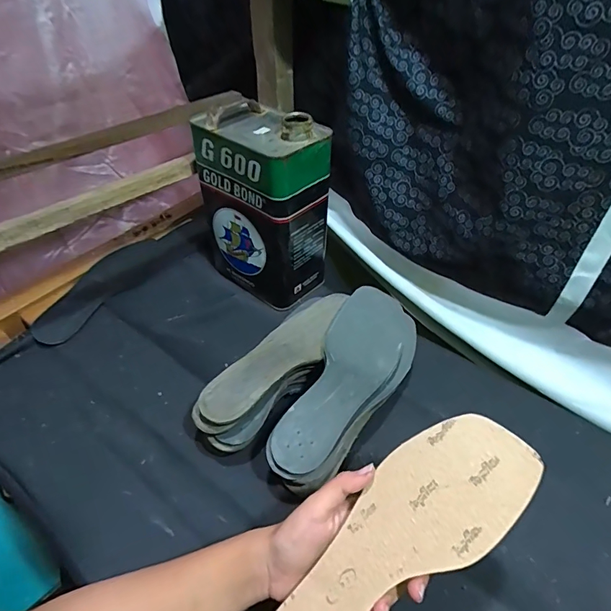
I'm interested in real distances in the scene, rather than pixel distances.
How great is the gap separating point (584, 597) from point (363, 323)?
13.19 inches

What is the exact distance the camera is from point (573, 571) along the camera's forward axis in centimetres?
39.7

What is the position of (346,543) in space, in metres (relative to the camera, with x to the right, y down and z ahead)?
(0.031, 0.176, 0.304)

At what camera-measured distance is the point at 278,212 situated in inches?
19.52

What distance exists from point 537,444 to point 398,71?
0.536 meters

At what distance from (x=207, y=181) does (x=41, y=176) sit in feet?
2.052

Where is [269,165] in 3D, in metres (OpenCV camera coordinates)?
(-0.040, -0.155, 0.455)

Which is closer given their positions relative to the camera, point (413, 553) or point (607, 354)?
point (413, 553)

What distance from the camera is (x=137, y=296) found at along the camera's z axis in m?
0.646

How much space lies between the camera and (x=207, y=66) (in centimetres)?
82.0

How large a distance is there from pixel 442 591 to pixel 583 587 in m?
0.142

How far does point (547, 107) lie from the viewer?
1.524ft

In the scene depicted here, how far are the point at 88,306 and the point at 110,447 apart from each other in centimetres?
24.3

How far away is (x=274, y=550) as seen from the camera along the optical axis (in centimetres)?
30.6

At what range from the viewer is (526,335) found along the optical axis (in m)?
0.702

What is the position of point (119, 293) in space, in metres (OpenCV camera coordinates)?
(-0.290, -0.019, 0.644)

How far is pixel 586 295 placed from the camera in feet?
1.931

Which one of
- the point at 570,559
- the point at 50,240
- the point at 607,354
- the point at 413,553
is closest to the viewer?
the point at 413,553

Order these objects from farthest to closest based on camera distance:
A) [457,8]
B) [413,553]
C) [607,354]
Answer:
[607,354]
[457,8]
[413,553]

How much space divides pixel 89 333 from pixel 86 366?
0.210ft

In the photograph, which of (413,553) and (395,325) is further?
(395,325)

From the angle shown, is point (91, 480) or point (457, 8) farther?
point (457, 8)

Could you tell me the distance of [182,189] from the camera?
1029mm
